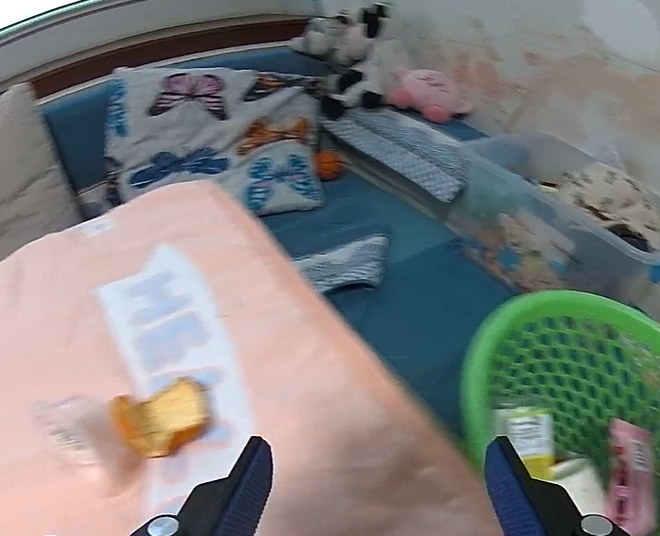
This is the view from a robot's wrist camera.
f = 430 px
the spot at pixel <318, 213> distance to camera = 104 cm
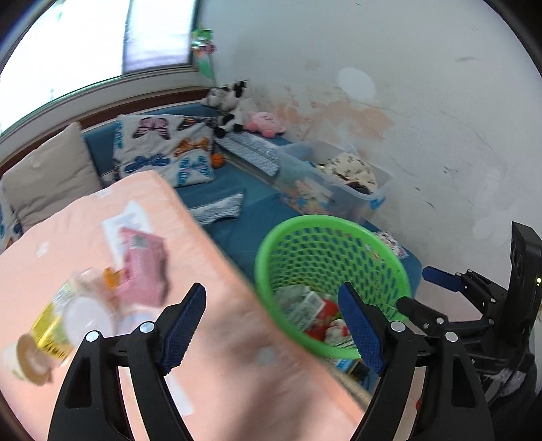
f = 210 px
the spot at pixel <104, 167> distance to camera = 83 cm
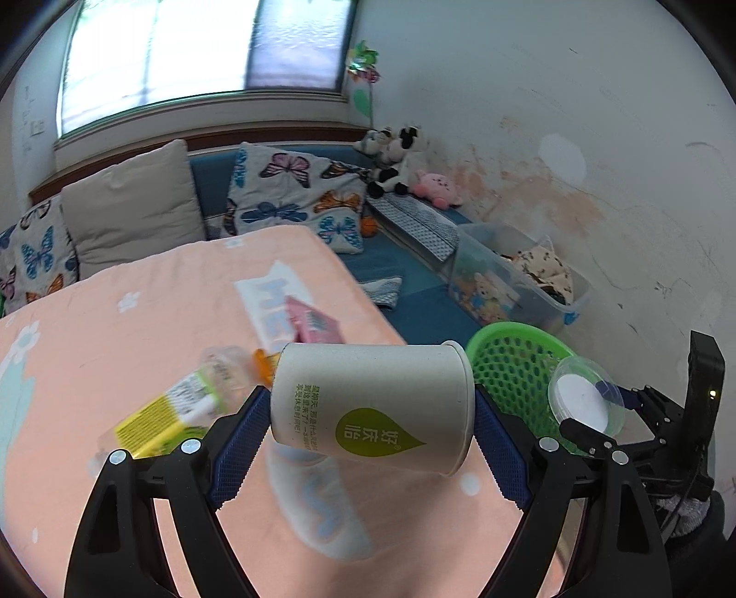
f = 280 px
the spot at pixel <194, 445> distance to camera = 7 cm
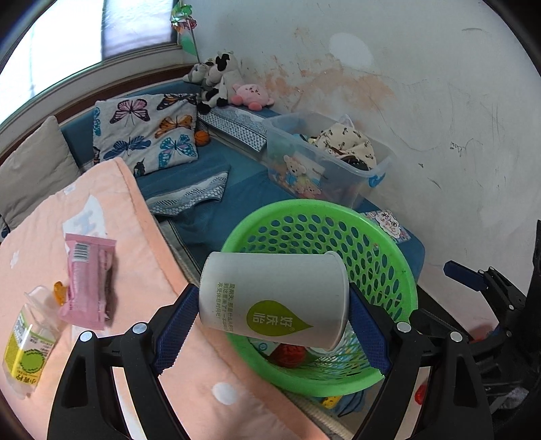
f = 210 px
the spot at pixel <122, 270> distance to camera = 21 cm
